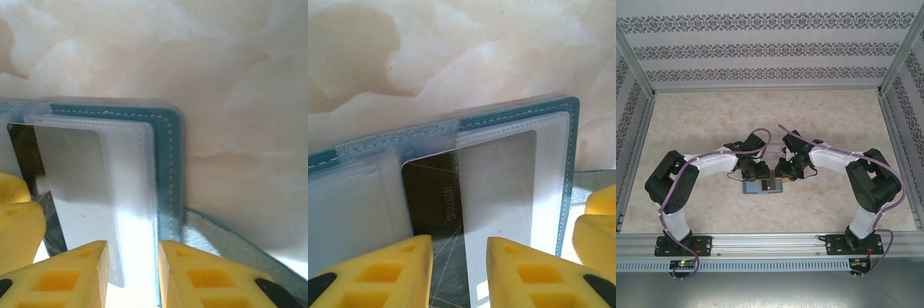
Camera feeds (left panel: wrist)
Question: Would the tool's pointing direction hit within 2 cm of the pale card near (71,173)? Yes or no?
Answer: no

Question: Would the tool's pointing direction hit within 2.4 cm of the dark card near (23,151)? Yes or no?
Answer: no

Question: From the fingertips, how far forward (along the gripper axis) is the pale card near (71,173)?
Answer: ~2.8 cm

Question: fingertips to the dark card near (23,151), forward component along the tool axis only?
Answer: ~4.0 cm

